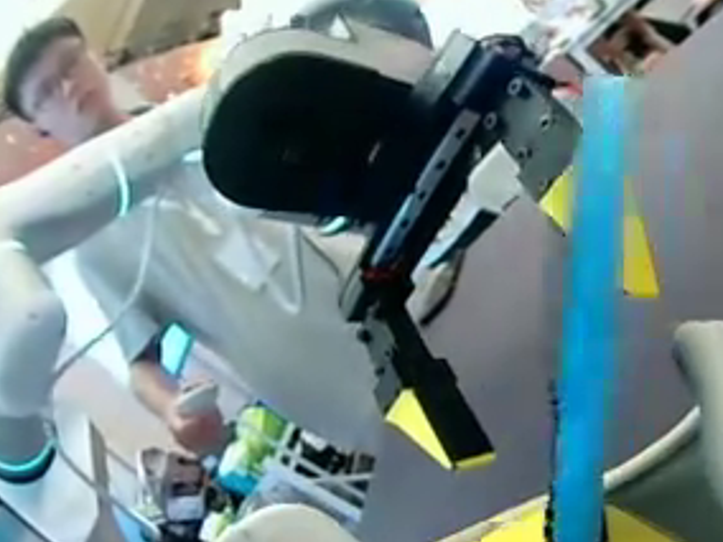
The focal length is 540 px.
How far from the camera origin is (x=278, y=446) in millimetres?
2024

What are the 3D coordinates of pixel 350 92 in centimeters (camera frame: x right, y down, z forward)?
(-0.8, -6.4, 19.2)

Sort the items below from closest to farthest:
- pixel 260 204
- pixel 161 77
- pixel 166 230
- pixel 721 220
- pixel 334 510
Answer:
1. pixel 260 204
2. pixel 721 220
3. pixel 166 230
4. pixel 334 510
5. pixel 161 77

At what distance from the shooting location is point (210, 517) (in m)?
1.924

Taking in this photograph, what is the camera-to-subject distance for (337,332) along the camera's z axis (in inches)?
34.98

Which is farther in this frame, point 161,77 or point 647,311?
point 161,77

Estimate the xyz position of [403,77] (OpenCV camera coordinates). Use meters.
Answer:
(0.012, -0.073, 0.198)

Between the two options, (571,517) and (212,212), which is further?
(212,212)

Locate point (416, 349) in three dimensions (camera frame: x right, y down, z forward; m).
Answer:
(0.021, 0.031, 0.210)

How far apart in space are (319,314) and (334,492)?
1371 mm

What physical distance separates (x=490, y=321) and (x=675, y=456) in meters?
0.468

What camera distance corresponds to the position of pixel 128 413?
272.9cm

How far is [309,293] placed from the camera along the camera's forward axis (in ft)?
2.920

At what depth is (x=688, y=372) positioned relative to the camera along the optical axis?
3.12 inches

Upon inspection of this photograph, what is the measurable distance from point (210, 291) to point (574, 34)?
207.2 cm

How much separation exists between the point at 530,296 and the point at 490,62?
379 mm

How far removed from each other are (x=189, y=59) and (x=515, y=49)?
5343 millimetres

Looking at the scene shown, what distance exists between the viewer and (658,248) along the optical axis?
340mm

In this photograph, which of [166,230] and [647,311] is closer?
[647,311]

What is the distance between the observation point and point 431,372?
20.3 centimetres

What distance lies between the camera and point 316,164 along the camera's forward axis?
209 mm

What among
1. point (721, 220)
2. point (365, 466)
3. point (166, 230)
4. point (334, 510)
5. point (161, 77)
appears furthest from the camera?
point (161, 77)

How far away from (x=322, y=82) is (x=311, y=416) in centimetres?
80.2
